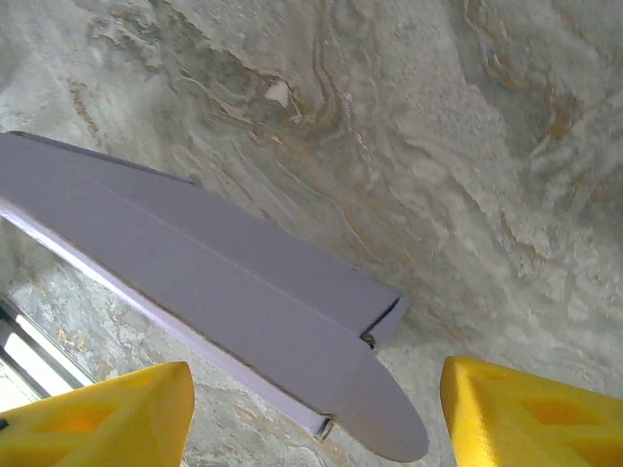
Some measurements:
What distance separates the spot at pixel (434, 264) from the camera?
25.7 centimetres

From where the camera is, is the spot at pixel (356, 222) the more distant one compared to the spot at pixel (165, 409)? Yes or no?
yes

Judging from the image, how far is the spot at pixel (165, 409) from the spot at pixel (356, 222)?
21.1 centimetres

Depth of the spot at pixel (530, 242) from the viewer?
24.1 centimetres

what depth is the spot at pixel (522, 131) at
24.7 centimetres

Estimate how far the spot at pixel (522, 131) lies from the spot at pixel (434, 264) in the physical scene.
10.4 centimetres

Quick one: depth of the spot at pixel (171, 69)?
33.6 centimetres

